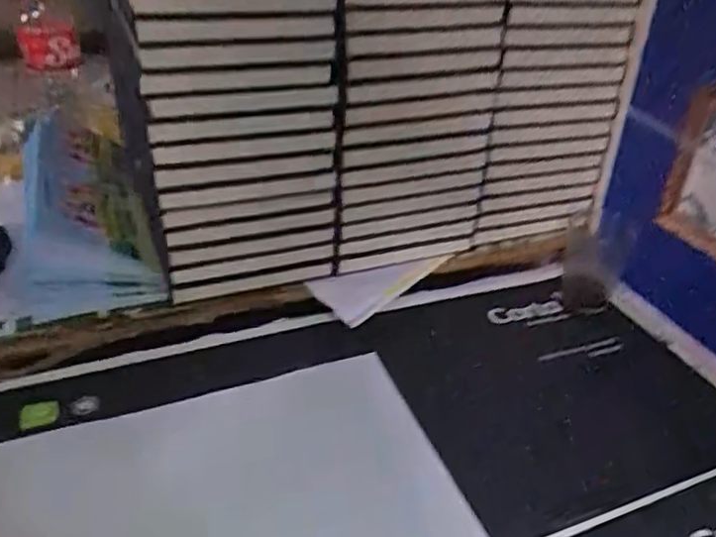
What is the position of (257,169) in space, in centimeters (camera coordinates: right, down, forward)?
(-8.7, -8.6, 57.5)

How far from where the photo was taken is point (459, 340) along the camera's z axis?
664 millimetres

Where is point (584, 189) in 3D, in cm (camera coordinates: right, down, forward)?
(27.2, -9.5, 76.5)

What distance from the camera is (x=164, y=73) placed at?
521 mm

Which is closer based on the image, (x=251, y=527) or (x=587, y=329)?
(x=251, y=527)

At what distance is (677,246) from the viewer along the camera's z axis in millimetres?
666

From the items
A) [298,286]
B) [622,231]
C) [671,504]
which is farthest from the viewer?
[622,231]

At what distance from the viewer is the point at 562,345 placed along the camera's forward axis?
2.169ft

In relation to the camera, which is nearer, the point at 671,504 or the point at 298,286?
the point at 671,504

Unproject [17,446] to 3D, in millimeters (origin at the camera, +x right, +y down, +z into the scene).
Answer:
(-256, 134, 508)

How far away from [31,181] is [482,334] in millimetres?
466

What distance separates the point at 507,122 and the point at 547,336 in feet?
0.750

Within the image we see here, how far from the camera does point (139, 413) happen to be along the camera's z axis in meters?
0.533

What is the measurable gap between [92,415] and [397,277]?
311 millimetres

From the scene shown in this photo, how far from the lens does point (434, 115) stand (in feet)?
2.060

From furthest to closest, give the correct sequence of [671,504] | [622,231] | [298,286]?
[622,231] → [298,286] → [671,504]

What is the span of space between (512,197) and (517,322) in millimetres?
143

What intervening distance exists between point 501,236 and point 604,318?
145 mm

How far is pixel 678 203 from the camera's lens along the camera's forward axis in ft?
2.143

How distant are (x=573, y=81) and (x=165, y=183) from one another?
461 millimetres

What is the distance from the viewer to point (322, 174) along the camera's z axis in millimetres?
607

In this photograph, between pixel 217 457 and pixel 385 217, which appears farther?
pixel 385 217

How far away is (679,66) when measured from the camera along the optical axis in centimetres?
65.5
